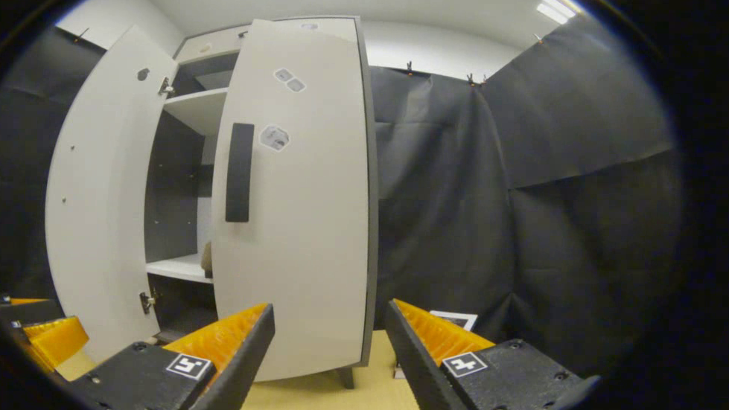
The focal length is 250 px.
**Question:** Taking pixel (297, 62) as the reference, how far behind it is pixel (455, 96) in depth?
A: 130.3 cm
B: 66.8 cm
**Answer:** B: 66.8 cm

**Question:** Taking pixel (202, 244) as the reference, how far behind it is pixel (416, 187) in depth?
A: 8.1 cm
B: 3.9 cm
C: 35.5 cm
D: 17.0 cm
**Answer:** C: 35.5 cm

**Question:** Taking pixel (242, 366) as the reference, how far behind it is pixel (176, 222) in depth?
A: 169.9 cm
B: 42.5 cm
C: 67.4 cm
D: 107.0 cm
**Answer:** B: 42.5 cm

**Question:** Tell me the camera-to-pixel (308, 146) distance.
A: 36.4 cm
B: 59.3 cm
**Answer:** A: 36.4 cm

